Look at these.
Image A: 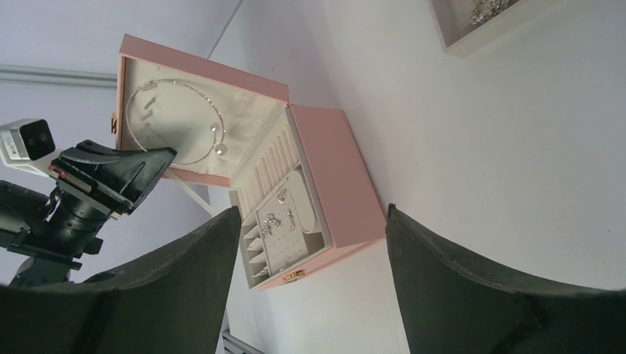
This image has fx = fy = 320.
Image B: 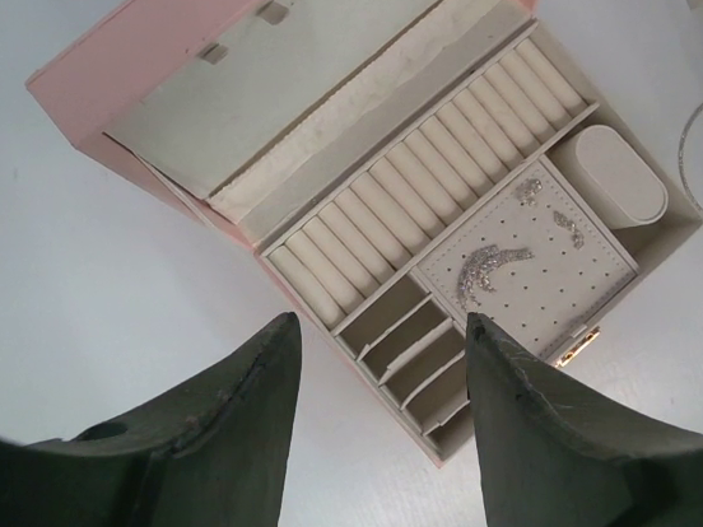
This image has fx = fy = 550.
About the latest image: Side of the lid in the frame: right.
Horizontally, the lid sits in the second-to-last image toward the left.
